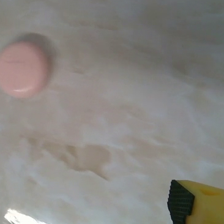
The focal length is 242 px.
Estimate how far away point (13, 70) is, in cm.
21.3
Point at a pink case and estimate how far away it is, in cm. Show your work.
Position in the image: (22, 68)
Edges: (22, 42), (22, 97)
Size in the image = 97 - 42 = 55 px
Actual size ≈ 4.9 cm
Distance from the camera = focal length · actual size / size in the image = 242 · 4.9 / 55 = 21.6 cm
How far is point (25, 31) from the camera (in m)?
0.225
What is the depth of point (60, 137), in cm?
21.6
